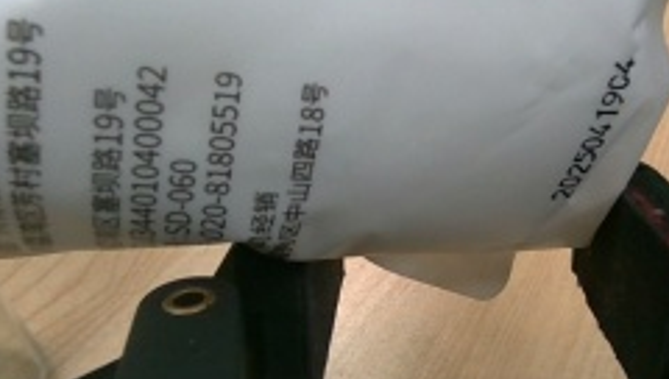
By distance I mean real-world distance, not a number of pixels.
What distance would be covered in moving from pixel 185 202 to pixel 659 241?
0.055 meters

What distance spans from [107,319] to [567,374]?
0.126 m

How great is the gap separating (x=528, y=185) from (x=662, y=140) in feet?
0.589

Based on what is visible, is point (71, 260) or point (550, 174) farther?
point (71, 260)

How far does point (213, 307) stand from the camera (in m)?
0.066

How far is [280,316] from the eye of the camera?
7.4cm

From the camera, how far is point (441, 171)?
0.066m

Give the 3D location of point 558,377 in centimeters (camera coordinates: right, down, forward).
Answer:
(5.9, 4.9, 15.5)

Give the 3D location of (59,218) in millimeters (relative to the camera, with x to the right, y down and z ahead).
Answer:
(-28, 3, 66)

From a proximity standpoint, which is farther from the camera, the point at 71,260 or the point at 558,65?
the point at 71,260

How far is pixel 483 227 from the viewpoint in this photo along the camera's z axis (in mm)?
74

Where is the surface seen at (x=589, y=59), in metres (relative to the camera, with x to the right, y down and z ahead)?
(0.028, -0.014, 0.063)

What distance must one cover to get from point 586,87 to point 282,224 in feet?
0.122

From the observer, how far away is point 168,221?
0.068 m

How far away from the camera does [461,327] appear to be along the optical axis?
6.57 inches

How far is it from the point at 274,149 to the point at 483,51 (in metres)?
0.024

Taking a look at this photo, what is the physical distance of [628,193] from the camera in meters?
0.077

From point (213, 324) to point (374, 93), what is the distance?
28 millimetres

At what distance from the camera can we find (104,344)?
6.71 inches

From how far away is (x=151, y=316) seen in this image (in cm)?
6.5
